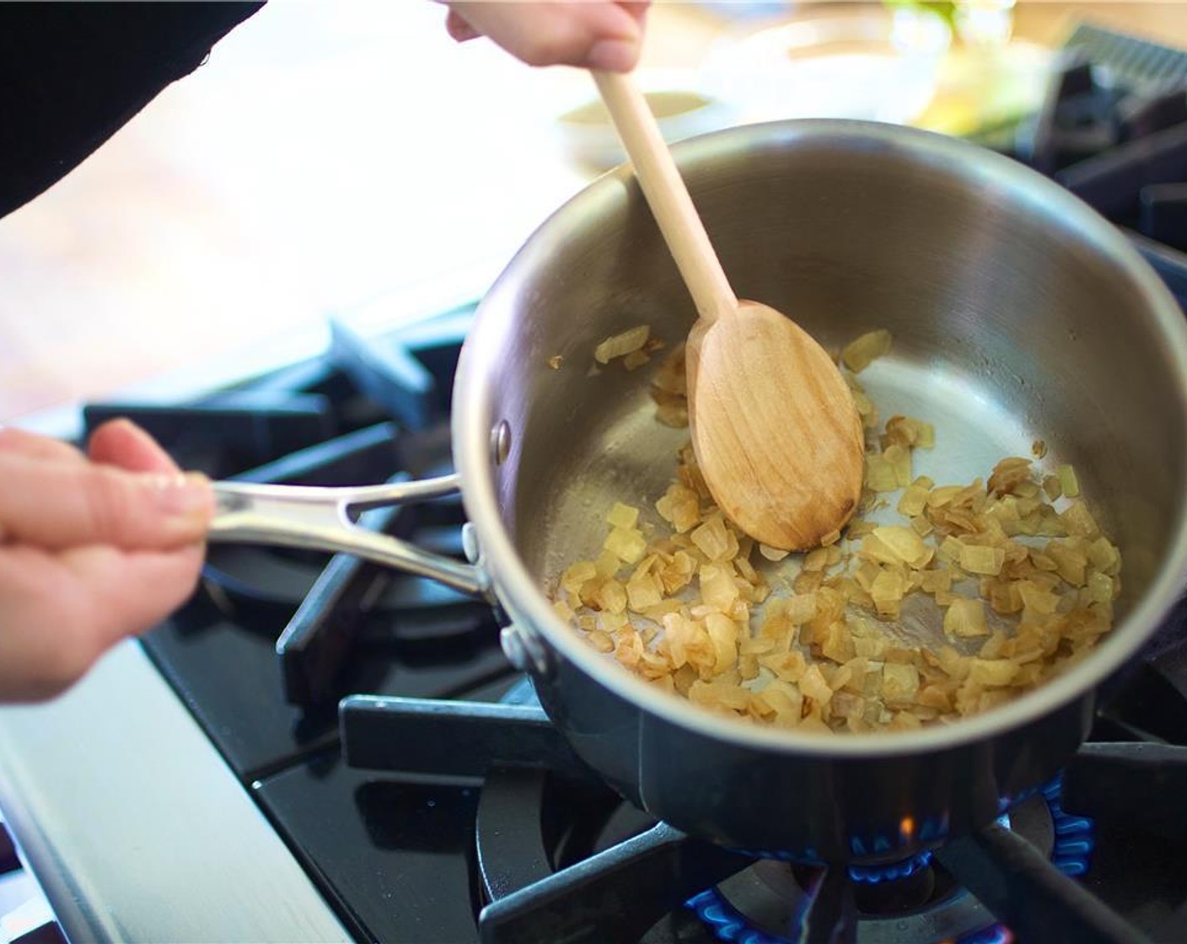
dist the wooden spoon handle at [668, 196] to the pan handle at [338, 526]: 16.9 cm
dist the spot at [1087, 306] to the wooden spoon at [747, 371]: 11.5 cm
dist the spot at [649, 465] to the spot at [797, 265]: 9.3 cm
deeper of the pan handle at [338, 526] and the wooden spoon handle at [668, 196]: the wooden spoon handle
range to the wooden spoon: 63.8 cm
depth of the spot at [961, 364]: 69.6 cm
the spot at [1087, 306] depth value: 61.3 cm
